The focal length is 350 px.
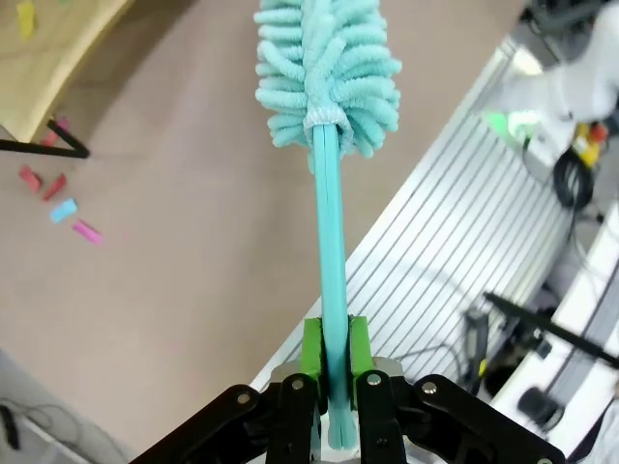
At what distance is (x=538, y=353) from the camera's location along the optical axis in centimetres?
63.7

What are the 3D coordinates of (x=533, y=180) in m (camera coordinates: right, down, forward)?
(0.510, -0.135, 0.699)

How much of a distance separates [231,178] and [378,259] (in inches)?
13.10

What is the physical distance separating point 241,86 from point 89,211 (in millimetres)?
279

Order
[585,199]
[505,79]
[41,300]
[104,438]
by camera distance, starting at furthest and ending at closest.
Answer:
[104,438] → [585,199] → [505,79] → [41,300]

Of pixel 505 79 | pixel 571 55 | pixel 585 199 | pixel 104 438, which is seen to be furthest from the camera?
pixel 571 55

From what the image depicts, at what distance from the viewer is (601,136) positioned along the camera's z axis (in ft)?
1.970

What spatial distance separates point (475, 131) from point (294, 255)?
46.8 centimetres

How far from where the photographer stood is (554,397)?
2.192ft

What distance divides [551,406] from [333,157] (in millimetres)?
829

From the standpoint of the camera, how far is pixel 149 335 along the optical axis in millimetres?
473

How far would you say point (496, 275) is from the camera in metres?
0.718

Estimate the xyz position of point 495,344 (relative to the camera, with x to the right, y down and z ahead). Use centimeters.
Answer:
(42.4, 24.8, 71.9)

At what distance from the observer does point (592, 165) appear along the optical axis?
27.29 inches

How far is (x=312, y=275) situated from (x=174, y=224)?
0.682ft

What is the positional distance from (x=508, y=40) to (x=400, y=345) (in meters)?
0.740

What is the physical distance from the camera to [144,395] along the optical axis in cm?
48.6

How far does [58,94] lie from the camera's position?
0.867 ft

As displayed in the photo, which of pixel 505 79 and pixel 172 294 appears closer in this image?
pixel 172 294

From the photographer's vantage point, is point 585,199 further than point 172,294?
Yes

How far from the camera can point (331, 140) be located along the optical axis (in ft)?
0.409

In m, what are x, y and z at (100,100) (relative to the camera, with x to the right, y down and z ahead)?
(-0.305, -0.197, 0.409)

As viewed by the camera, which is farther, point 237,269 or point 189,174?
point 237,269
